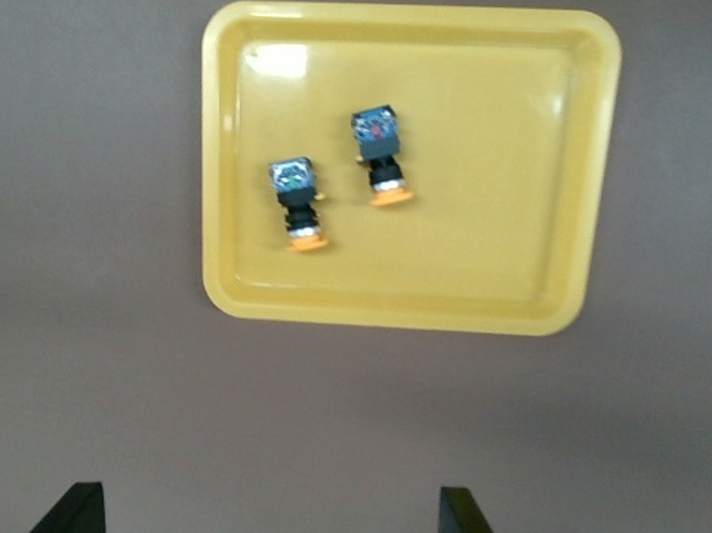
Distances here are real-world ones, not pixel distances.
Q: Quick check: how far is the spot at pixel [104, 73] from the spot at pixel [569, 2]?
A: approximately 0.398 m
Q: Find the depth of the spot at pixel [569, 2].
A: approximately 0.485 m
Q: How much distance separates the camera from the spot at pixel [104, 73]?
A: approximately 0.498 m
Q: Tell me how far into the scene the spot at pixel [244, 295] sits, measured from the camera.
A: approximately 0.519 m
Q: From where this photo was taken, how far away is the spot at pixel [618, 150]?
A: approximately 0.507 m
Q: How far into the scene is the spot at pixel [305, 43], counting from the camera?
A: approximately 0.492 m
